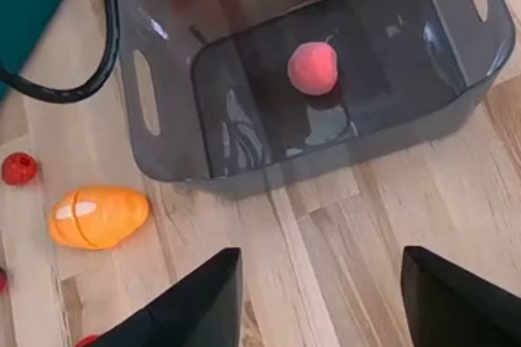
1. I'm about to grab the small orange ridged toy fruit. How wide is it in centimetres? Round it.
4
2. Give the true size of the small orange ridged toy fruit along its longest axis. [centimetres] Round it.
6
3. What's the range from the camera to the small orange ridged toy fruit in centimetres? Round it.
31
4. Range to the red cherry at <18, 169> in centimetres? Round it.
35
